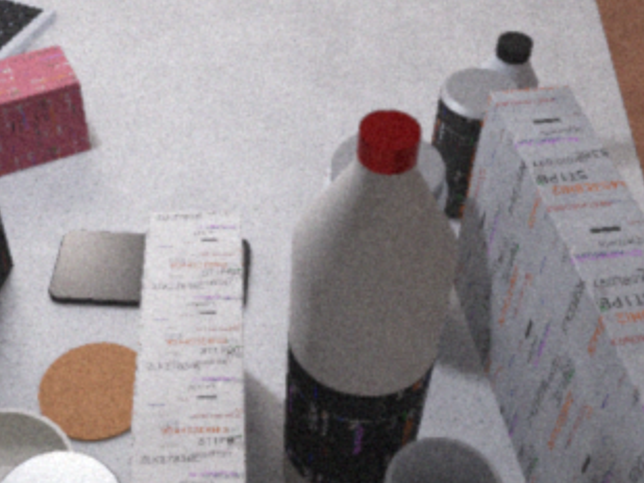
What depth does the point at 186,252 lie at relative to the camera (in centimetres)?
58.4

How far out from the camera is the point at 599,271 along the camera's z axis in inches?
22.14

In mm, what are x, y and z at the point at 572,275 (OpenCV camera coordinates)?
(144, 20, 572)

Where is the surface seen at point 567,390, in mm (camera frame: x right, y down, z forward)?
(148, 90, 595)

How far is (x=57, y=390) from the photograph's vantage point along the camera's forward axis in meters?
0.708

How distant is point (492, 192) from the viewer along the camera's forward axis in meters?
0.688

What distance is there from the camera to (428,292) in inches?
19.27

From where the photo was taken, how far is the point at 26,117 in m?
0.834

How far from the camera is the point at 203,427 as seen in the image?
501 mm

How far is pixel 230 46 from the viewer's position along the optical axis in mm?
1018

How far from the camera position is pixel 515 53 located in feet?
2.652
